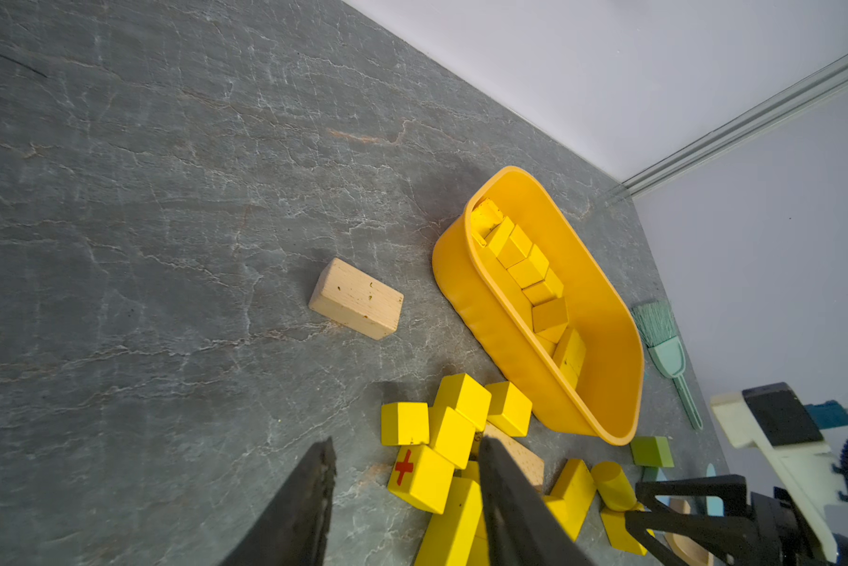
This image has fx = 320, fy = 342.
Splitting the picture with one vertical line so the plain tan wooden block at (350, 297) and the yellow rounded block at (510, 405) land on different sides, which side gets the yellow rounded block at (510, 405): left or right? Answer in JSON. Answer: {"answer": "right"}
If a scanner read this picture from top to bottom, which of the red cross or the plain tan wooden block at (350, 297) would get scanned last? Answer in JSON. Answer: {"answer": "the red cross"}
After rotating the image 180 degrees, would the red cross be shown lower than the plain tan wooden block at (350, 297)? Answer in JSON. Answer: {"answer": "no"}
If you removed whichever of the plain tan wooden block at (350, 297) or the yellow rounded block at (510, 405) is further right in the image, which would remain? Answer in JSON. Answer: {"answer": "the plain tan wooden block"}
